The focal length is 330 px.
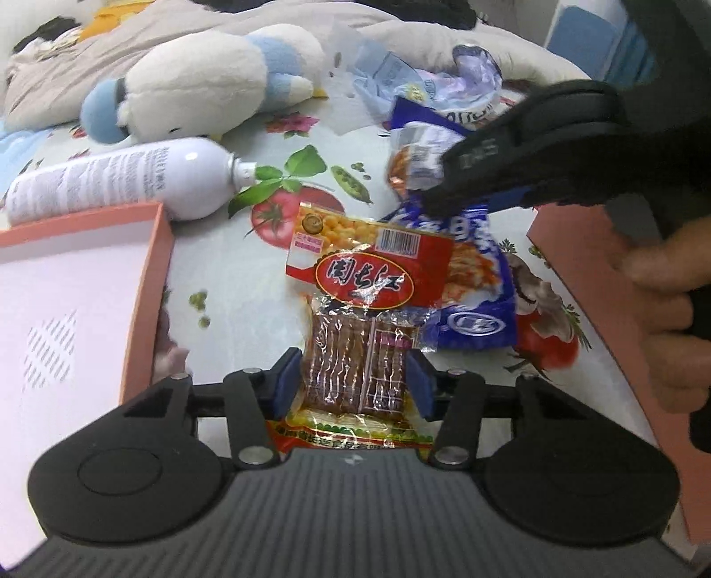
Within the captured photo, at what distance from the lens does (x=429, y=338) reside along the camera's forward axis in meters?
0.174

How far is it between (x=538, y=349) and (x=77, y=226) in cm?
33.1

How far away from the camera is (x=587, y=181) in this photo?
0.094 metres

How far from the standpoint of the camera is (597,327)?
0.658 ft

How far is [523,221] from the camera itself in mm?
269

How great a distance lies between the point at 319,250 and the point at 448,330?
0.083 m

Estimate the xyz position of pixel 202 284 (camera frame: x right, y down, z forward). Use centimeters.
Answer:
(-9.3, 0.3, 18.8)

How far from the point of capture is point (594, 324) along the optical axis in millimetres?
203

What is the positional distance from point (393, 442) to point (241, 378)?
76 millimetres

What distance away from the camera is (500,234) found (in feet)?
0.830

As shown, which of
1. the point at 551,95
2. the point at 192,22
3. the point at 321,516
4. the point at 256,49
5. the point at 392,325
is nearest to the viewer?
the point at 321,516

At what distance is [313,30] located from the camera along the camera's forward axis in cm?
34.7

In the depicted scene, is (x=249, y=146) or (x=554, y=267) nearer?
(x=554, y=267)

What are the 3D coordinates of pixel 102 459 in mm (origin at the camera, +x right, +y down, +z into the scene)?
(-52, 37, 46)

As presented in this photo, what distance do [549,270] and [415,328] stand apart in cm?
14.3

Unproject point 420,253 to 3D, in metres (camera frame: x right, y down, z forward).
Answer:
(0.037, -0.014, 0.184)

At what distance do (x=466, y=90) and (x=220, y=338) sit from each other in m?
0.397

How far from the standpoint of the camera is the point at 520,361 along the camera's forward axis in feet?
0.597

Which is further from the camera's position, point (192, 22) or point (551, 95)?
point (192, 22)

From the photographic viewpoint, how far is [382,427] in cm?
13.8

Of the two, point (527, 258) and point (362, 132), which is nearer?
point (527, 258)

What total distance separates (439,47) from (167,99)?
0.437m

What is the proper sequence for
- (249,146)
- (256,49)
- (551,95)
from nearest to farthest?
(551,95), (256,49), (249,146)
